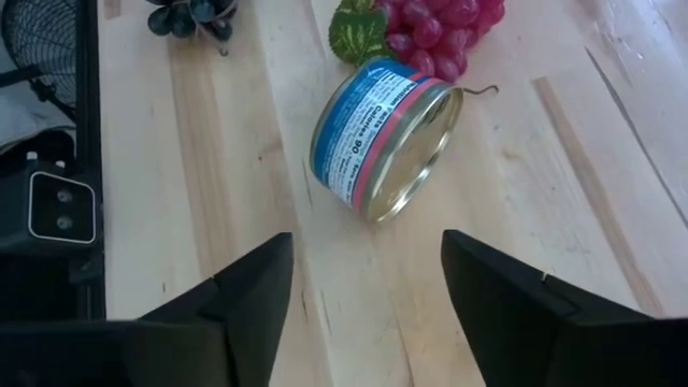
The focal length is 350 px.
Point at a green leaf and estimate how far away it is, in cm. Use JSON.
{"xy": [360, 36], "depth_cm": 22.4}
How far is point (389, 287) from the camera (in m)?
0.214
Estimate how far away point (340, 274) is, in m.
0.220
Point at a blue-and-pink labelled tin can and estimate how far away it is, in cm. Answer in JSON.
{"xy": [384, 137], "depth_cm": 15.4}
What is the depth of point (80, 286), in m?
0.239
